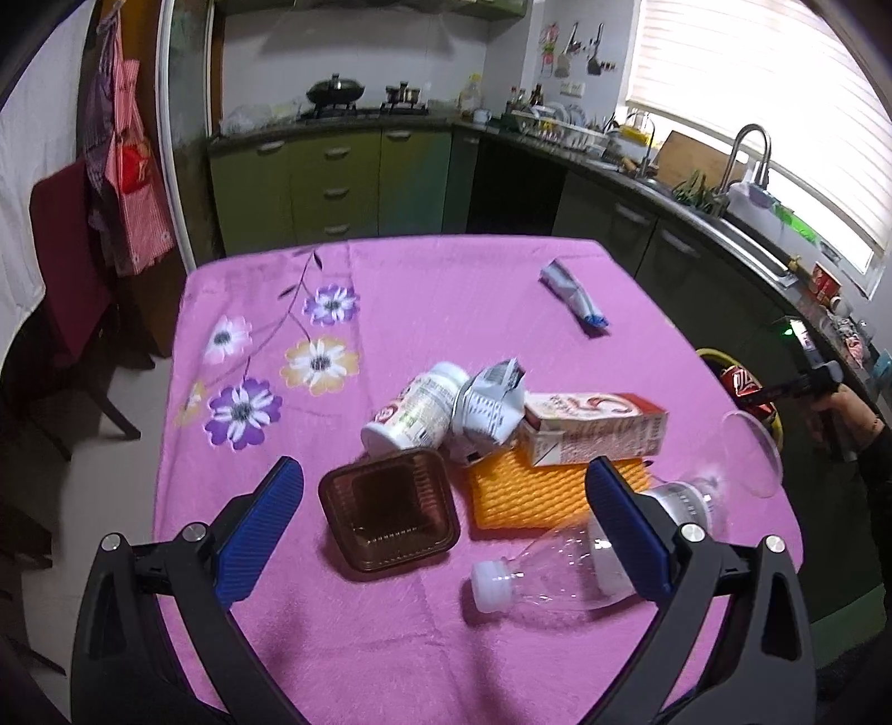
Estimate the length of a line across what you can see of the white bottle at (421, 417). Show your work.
Real size ≈ 4.2 cm
Edge pixels: (399, 393), (442, 440)
Size in the image = sqrt((442 - 399)^2 + (440 - 393)^2) = 64 px
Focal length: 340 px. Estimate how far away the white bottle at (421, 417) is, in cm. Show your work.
Depth = focal length * real size / size in the image = 340 * 4.2 / 64 = 22.3 cm
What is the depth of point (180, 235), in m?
0.869
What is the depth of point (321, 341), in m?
0.320
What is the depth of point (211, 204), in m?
1.296
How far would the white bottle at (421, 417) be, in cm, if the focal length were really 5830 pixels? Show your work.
Depth = focal length * real size / size in the image = 5830 * 4.2 / 64 = 382.6 cm
